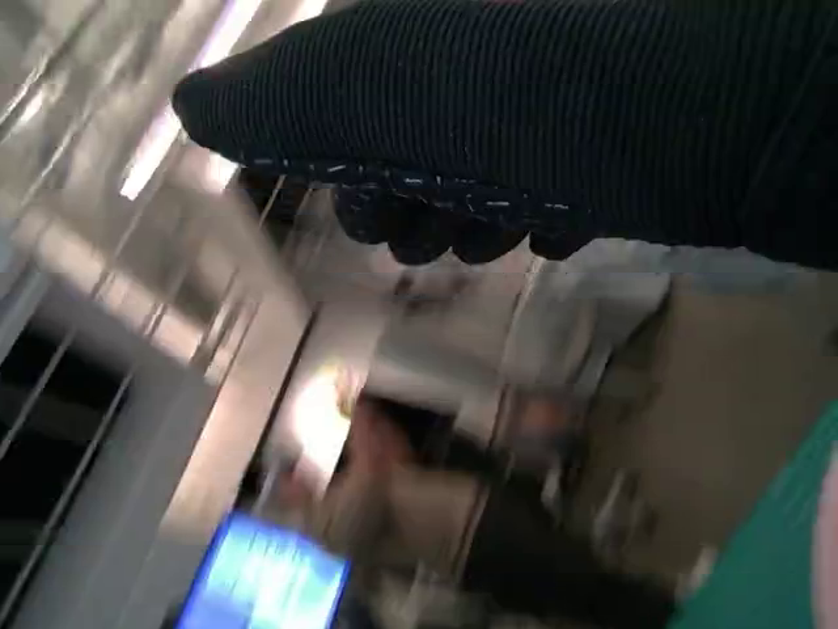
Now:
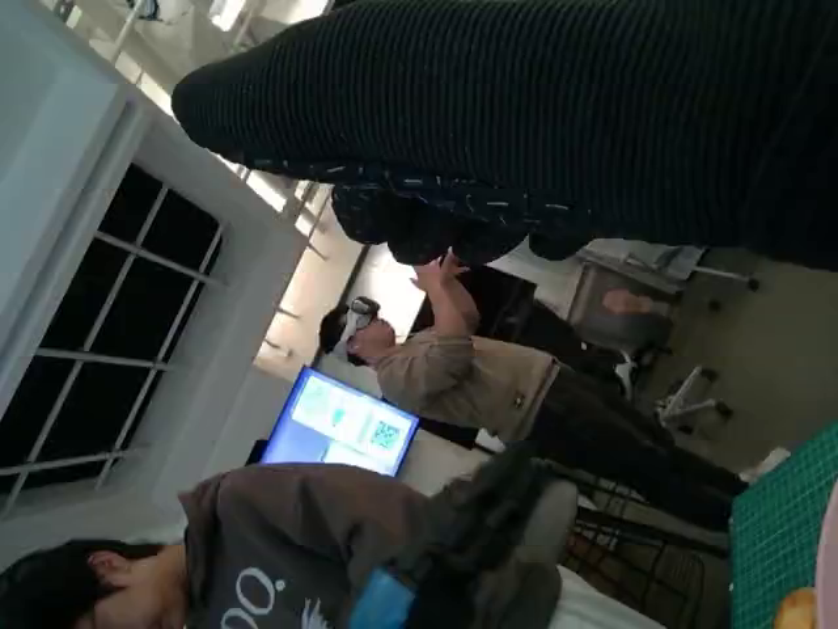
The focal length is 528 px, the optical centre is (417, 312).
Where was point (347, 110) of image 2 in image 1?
on the gripper
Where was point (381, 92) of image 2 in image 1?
on the gripper
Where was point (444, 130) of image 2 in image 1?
on the gripper
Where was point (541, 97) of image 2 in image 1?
on the gripper
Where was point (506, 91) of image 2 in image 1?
on the gripper
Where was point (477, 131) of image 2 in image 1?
on the gripper
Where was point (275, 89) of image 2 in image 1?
on the gripper
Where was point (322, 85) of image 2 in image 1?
on the gripper
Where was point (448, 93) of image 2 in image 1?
on the gripper
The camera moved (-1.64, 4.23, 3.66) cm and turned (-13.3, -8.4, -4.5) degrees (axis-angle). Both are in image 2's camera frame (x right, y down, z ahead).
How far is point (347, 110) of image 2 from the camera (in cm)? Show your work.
Match in image 1: it moves with the camera, so can't triangulate
Depth ≈ 7.3 cm
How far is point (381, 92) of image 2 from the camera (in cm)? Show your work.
Match in image 1: it moves with the camera, so can't triangulate
Depth ≈ 7.0 cm
